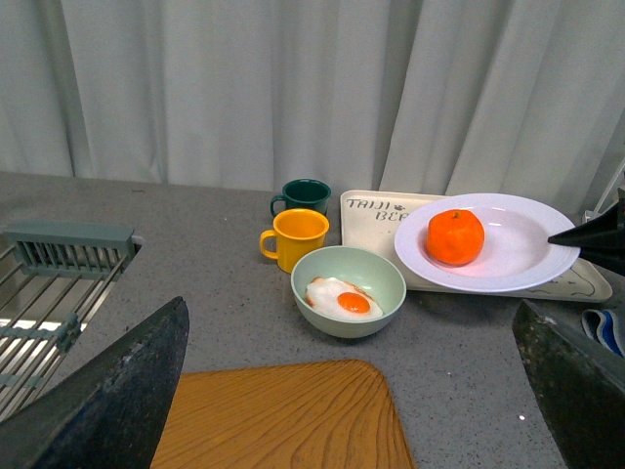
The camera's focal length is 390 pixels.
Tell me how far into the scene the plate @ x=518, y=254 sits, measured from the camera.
0.465 m
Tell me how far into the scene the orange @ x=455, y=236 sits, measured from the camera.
0.462 m
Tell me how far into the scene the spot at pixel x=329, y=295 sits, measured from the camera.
0.473 m
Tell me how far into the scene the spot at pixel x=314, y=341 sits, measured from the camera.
0.445 m
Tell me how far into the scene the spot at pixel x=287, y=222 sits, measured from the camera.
0.555 m
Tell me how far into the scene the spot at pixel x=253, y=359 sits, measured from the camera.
0.418 m
